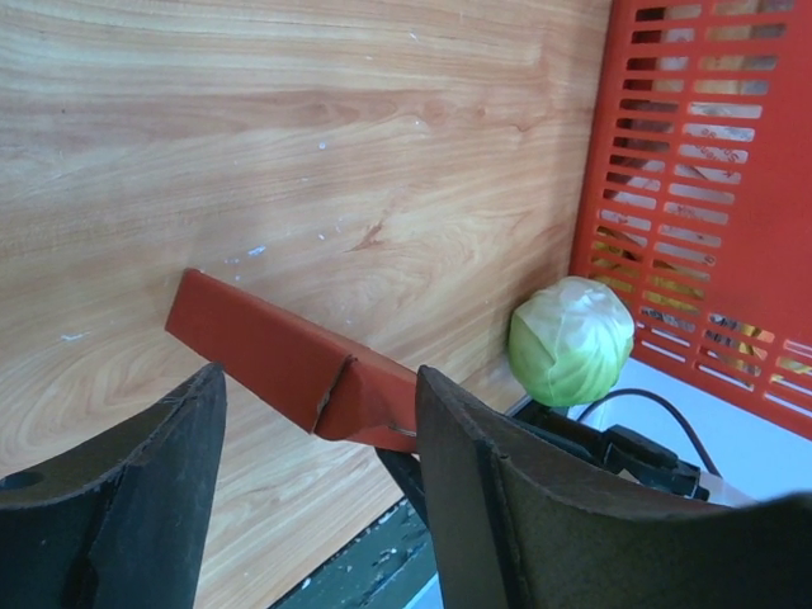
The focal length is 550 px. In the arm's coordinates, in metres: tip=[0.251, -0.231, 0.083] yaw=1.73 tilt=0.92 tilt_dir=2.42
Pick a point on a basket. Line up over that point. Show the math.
Basket: at (716, 222)
Going straight down, the gripper lands at: (205, 321)
Gap right in the image ~ 0.391 m
Gap up in the image ~ -0.008 m, ignoring height (the point only appears above the landing spot because of the viewpoint)
Image right, in the arm's axes = (cos(yaw), sin(yaw)) = (cos(1.73), sin(1.73)) = (-0.159, 0.987)
Image up, in the arm's axes = (-sin(yaw), cos(yaw)) = (-0.987, -0.159)
Move = gap right * image right + gap up * image up = 0.391 * (-0.159, 0.987) + (-0.008) * (-0.987, -0.159) = (-0.054, 0.387) m
New position = tip + move = (0.251, -0.231) + (-0.054, 0.387) = (0.197, 0.156) m
Length of the move = sqrt((-0.054)**2 + 0.387**2) = 0.391 m
Lined up before moving (within 0.02 m)? 0.391 >= 0.02, so no
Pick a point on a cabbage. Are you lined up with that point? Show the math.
Cabbage: at (570, 326)
Going straight down, the gripper lands at: (205, 321)
Gap right in the image ~ 0.289 m
Gap up in the image ~ -0.079 m
Image right, in the arm's axes = (cos(yaw), sin(yaw)) = (cos(1.73), sin(1.73)) = (-0.159, 0.987)
Image up, in the arm's axes = (-sin(yaw), cos(yaw)) = (-0.987, -0.159)
Move = gap right * image right + gap up * image up = 0.289 * (-0.159, 0.987) + (-0.079) * (-0.987, -0.159) = (0.032, 0.298) m
New position = tip + move = (0.251, -0.231) + (0.032, 0.298) = (0.283, 0.067) m
Length of the move = sqrt(0.032**2 + 0.298**2) = 0.300 m
Lined up (within 0.02 m)? 0.300 >= 0.02, so no
